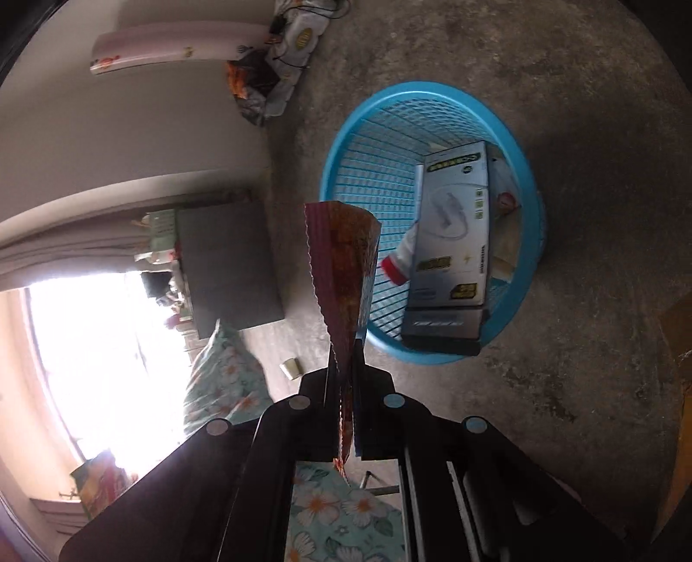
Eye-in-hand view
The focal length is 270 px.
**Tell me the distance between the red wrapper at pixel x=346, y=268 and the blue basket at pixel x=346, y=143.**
~22.5cm

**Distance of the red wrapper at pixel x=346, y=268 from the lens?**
~9.3cm

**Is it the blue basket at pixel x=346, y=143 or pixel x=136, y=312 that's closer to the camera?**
the blue basket at pixel x=346, y=143

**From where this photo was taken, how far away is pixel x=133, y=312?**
~182.5cm

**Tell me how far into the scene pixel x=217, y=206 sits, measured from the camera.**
~104.9cm

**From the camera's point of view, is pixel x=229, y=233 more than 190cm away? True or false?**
false

